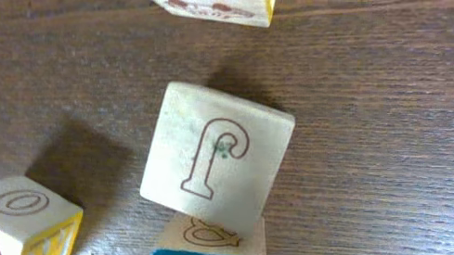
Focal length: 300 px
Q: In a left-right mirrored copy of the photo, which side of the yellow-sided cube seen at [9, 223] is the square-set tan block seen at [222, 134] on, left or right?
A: left
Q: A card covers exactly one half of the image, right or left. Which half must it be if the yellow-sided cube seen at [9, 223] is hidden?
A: left
